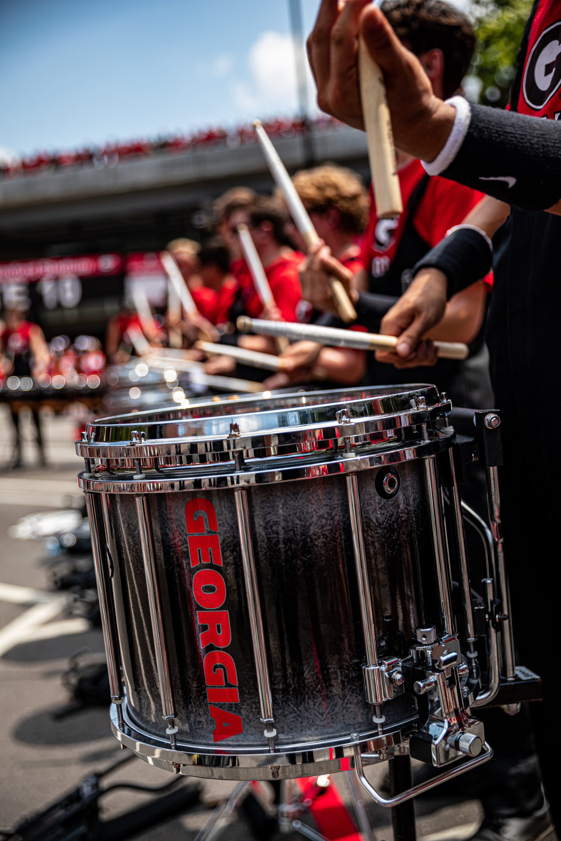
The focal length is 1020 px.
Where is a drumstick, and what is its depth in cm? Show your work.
Position in the image: (340, 337)
Opposite edges: (236, 324), (467, 352)
Size in the image = √((467 - 236)² + (352 - 324)²) = 233 px
Actual size ≈ 31.7 cm
Depth = focal length × actual size / size in the image = 1020 × 31.7 / 233 = 138.8 cm
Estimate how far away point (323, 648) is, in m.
1.106
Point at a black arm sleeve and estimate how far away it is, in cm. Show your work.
Position in the image: (459, 259)
Opposite edges: (413, 272), (491, 250)
Size in the image = √((491 - 413)² + (272 - 250)²) = 81 px
Actual size ≈ 10.9 cm
Depth = focal length × actual size / size in the image = 1020 × 10.9 / 81 = 137.3 cm
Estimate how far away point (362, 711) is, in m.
1.116
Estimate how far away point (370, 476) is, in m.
1.108
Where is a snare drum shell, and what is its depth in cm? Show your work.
Position in the image: (285, 600)
Opposite edges: (123, 661), (431, 547)
Size in the image = √((431 - 123)² + (661 - 547)²) = 328 px
Actual size ≈ 35.7 cm
Depth = focal length × actual size / size in the image = 1020 × 35.7 / 328 = 111.0 cm
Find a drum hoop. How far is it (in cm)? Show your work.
Position in the image: (260, 433)
Opposite edges: (76, 451), (447, 410)
Size in the image = √((447 - 76)² + (451 - 410)²) = 373 px
Actual size ≈ 40.4 cm
Depth = focal length × actual size / size in the image = 1020 × 40.4 / 373 = 110.5 cm
